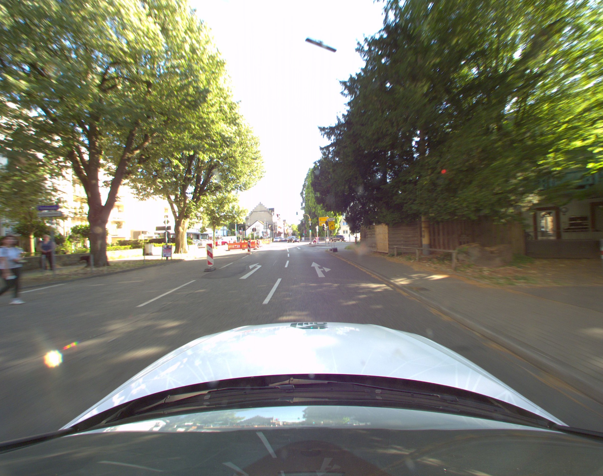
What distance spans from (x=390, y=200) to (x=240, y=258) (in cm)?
1034

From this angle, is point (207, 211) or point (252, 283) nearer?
point (252, 283)

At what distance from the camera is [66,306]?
16.8 feet

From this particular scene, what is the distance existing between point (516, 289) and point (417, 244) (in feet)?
16.6

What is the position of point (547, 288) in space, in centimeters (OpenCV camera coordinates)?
(522, 111, 488)

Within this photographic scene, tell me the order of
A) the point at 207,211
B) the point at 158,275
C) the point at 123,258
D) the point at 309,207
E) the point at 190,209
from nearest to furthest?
the point at 158,275 → the point at 123,258 → the point at 190,209 → the point at 207,211 → the point at 309,207

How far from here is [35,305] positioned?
529 centimetres

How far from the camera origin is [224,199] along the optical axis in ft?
102

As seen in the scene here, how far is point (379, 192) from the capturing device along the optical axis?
13224 mm

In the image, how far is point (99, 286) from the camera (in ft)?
24.1

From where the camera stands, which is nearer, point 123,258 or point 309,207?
point 123,258

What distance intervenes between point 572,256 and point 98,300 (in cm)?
1524

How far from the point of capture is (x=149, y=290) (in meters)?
6.44

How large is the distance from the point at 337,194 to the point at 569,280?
1050 cm

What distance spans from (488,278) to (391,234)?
23.0 ft

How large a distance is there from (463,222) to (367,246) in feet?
23.3

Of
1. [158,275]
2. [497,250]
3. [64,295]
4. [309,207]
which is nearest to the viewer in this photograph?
[64,295]

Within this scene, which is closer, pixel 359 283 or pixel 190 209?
pixel 359 283

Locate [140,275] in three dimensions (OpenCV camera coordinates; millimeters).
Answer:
(-7032, 1623, 9587)

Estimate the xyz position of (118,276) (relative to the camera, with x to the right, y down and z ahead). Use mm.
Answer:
(-7716, 1646, 9313)

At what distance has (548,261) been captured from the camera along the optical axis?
780 centimetres

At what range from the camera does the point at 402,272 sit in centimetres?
768

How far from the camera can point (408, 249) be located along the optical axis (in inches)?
483
